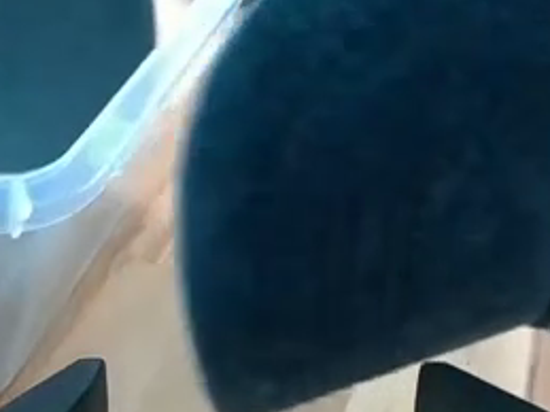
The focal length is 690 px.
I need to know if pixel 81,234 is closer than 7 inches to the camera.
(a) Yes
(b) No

(b) No

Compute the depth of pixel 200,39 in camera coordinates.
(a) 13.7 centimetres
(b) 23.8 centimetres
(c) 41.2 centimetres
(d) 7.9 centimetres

(b) 23.8 centimetres

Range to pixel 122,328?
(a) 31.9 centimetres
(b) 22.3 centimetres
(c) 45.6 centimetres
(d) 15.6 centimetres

(a) 31.9 centimetres

